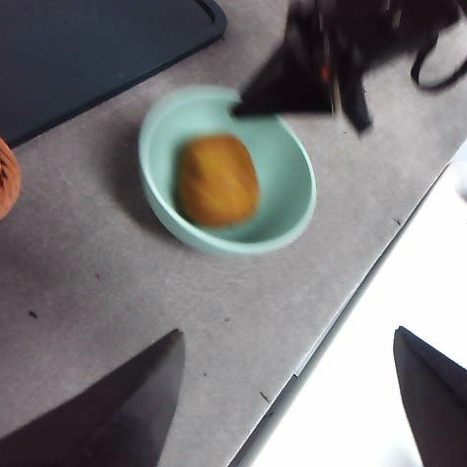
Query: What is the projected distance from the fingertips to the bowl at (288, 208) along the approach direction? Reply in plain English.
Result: The approach depth from the fingertips to the bowl at (288, 208) is about 21.9 cm.
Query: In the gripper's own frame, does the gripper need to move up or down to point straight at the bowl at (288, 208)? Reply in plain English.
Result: For pointing at the bowl at (288, 208), the required vertical shift in the gripper's own frame is down.
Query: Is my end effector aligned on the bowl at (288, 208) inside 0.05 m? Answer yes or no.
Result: yes
